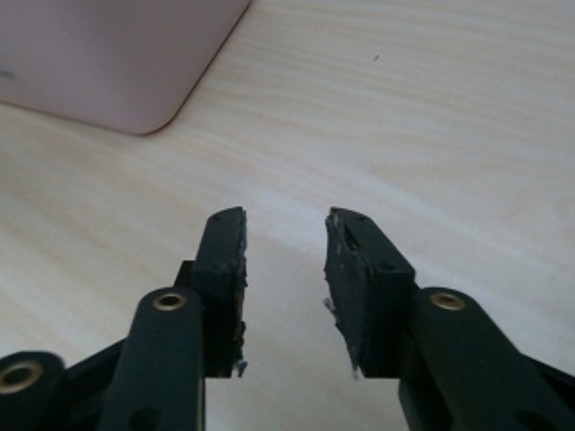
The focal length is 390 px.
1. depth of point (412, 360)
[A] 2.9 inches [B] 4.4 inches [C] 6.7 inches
[A] 2.9 inches
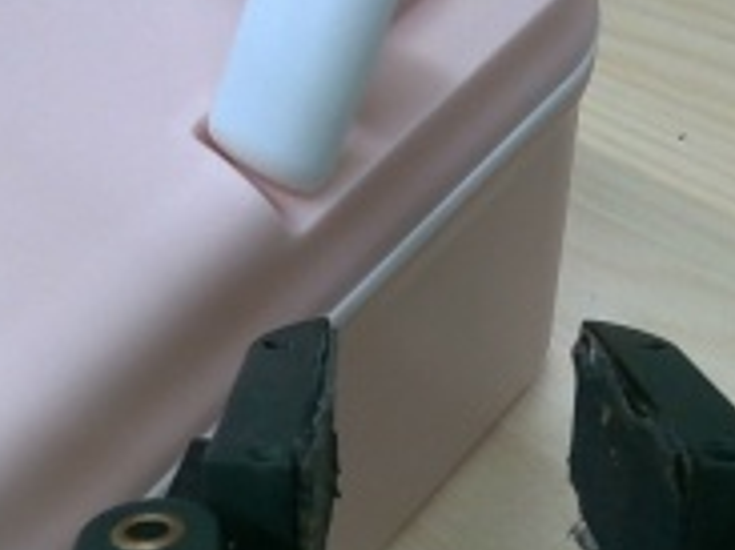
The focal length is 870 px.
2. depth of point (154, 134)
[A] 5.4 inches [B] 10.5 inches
[A] 5.4 inches
